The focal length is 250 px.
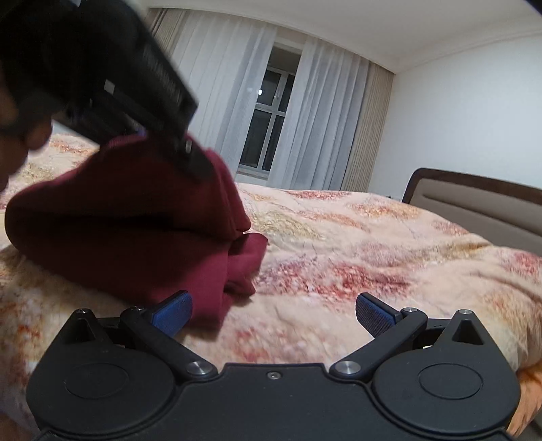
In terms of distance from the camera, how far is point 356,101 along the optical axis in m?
2.71

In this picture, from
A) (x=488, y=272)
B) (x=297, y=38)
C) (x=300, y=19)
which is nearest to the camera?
(x=488, y=272)

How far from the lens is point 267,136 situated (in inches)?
135.23

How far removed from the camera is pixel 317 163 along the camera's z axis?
2.86 metres

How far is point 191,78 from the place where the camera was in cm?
237.7

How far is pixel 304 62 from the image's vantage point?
250.8cm

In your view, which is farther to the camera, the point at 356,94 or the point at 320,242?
the point at 356,94

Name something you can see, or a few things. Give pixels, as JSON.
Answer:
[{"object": "window", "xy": [268, 132]}]

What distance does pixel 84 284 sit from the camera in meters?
0.14

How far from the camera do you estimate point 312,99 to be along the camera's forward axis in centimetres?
265.0

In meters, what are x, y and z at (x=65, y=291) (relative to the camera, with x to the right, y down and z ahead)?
(-0.145, 0.041, 0.128)

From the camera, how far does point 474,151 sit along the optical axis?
4.474 feet

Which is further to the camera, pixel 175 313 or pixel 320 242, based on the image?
pixel 320 242

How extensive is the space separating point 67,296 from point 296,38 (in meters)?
3.35

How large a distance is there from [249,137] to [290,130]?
847 millimetres

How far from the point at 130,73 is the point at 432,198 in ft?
6.54

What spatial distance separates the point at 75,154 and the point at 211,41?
2.63 metres

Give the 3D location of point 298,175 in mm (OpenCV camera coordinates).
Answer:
(282, -661, 2868)
